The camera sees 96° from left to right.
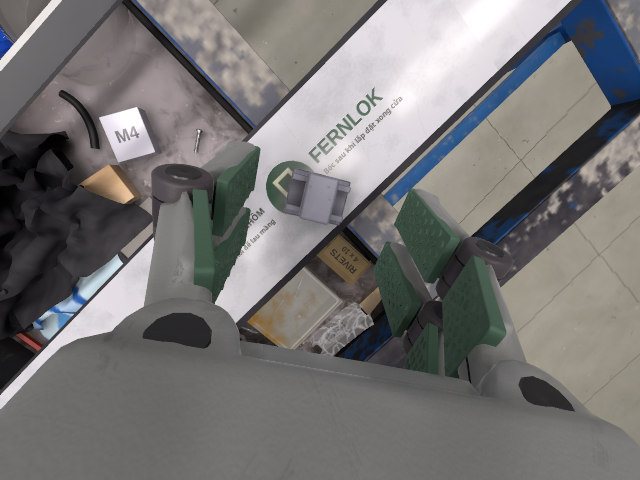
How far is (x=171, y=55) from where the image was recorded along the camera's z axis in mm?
298

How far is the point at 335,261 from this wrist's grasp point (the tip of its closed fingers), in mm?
208

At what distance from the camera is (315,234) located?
193 mm

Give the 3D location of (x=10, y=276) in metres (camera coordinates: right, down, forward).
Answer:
(-0.315, 0.037, 0.292)

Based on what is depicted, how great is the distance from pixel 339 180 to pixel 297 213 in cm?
3.2

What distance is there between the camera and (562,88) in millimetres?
1017

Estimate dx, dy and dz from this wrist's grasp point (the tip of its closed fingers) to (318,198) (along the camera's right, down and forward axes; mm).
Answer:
(-2, -19, 31)

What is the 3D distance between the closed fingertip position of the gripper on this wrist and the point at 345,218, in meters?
0.066

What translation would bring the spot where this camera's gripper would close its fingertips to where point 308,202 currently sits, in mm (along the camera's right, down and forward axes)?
(-8, -17, 31)

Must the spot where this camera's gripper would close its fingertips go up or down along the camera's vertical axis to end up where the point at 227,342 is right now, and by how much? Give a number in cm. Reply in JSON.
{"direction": "down", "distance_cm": 1.8}

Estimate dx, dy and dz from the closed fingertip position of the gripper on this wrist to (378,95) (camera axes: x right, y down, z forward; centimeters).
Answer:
(3.5, -8.5, 4.9)

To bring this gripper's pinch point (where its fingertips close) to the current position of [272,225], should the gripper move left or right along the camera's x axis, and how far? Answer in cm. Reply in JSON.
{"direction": "left", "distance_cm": 3.3}

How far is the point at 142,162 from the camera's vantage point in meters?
0.317

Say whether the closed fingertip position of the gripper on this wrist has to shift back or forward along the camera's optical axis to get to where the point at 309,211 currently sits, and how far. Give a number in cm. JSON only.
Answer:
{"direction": "forward", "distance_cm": 3.2}

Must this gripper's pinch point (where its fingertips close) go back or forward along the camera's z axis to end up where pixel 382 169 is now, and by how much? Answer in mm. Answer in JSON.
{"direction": "forward", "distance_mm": 59}

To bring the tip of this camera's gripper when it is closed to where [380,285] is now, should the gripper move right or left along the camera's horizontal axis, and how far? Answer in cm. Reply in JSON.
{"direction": "right", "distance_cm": 2.8}

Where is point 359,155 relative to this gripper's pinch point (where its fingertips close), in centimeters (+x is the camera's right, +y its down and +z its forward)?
(2.4, -5.0, 5.5)

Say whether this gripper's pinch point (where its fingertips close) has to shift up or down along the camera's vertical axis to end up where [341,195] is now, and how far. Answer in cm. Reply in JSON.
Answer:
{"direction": "up", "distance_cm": 2.3}

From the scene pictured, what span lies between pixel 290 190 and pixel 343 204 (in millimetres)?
34

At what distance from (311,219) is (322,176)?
2.5cm
